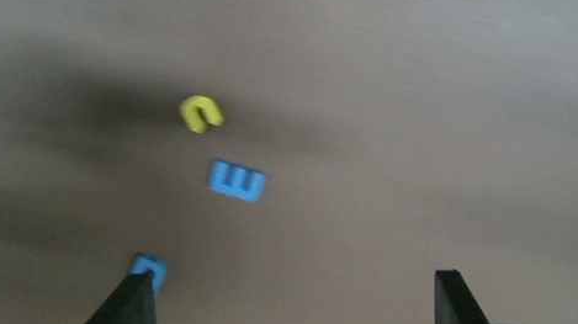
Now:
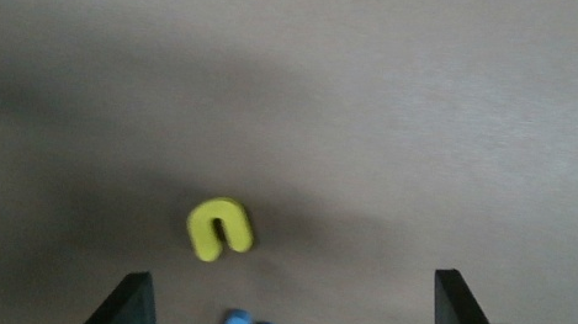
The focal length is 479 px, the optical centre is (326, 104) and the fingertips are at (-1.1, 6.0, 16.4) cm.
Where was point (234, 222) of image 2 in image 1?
[211, 109]
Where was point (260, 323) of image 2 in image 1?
[236, 164]
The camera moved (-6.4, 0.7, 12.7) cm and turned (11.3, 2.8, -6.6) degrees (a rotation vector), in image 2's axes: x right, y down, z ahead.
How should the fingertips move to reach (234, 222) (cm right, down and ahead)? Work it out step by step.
In image 1: (211, 109)
Lens distortion: small
With the camera's turn undone = (211, 109) rotated by (-11.3, -2.8, 6.6) degrees = (178, 190)
Disparity in x = 178 − 234 = -56 px
Pixels from centre = 178 − 326 = -148 px
Depth = (focal length × move right − pixels from centre × move ahead) / disparity = (479 × (-6.4) − (-148) × 12.7) / (-56) = (-3065.6 − (-1879.6)) / (-56) = -1186 / (-56) = 21.2 cm
Right of the camera = (x − centre x) × depth / focal length = (234 − 326) × 21.2 / 479 = -4.1 cm
Down from the camera = (y − centre y) × depth / focal length = (222 − 104) × 21.2 / 479 = 5.2 cm
From the fingertips = (right, down, depth) − fingertips = (-4.1, 5.2, 21.2) − (-1.1, 6.0, 16.4) = (-3.0, -0.8, 4.8) cm
If I closed now, would that point be between the fingertips? no
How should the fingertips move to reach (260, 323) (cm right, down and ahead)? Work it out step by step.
In image 1: (236, 164)
Lens distortion: small
With the camera's turn undone = (236, 164) rotated by (-11.3, -2.8, 6.6) degrees = (195, 252)
Disparity in y = 252 − 323 = -71 px
Pixels from centre = 252 − 104 = 148 px
Depth = (focal length × move down − pixels from centre × move ahead) / disparity = (479 × 0.7 − 148 × 12.7) / (-71) = (335.3 − 1879.6) / (-71) = -1544.3 / (-71) = 21.8 cm
Right of the camera = (x − centre x) × depth / focal length = (260 − 326) × 21.8 / 479 = -3.0 cm
Down from the camera = (y − centre y) × depth / focal length = (323 − 104) × 21.8 / 479 = 10.0 cm
From the fingertips = (right, down, depth) − fingertips = (-3.0, 10.0, 21.8) − (-1.1, 6.0, 16.4) = (-1.9, 4.0, 5.4) cm
If I closed now, would that point be between the fingertips? no
